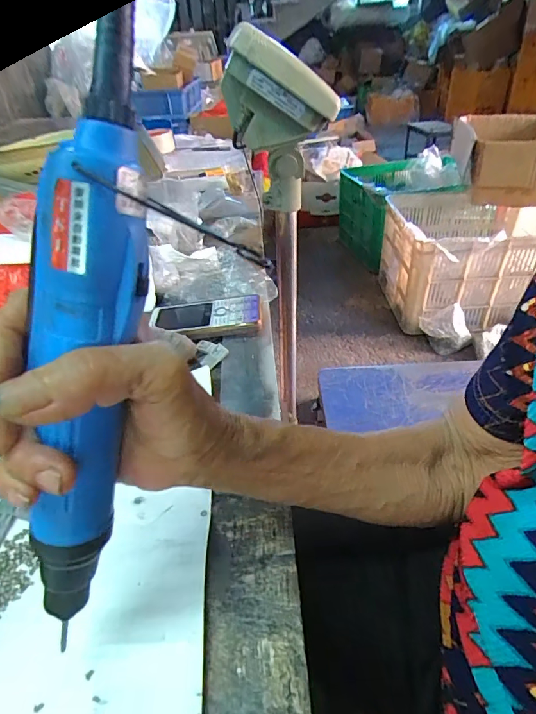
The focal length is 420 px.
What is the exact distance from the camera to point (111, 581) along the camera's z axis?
0.255 m

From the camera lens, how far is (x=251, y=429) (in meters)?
0.209

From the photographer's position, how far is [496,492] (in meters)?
0.250

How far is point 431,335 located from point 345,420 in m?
0.590

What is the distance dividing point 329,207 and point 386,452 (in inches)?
96.60

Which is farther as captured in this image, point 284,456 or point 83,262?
point 284,456

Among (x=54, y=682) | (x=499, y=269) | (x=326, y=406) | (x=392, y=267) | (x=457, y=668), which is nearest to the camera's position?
(x=54, y=682)

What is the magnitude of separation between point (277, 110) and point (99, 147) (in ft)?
1.656

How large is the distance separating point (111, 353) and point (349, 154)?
2.645 m

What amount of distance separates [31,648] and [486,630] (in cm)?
24.0

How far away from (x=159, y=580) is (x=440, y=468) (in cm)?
18.4

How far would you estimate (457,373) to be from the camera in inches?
46.99

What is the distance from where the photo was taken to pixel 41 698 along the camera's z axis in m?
0.215

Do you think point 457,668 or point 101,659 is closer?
point 101,659

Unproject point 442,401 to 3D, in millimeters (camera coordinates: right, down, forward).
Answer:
(457, 116, 1117)

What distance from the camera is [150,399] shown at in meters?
0.162

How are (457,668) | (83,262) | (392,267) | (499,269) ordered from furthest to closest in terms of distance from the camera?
(392,267) → (499,269) → (457,668) → (83,262)

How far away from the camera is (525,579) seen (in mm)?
213

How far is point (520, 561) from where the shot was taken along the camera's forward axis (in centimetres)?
21.7

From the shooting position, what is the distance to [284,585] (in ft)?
0.839

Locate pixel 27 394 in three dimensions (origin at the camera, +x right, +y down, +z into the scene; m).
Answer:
(-0.078, 0.012, 0.138)

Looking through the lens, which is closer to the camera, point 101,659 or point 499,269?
point 101,659

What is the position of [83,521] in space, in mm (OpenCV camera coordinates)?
(-75, 67, 176)
